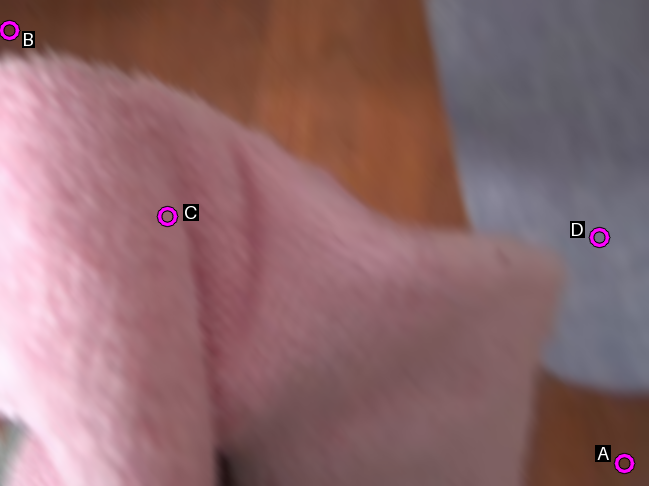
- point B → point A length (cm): 47
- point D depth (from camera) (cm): 18
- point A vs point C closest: point C
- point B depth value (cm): 44
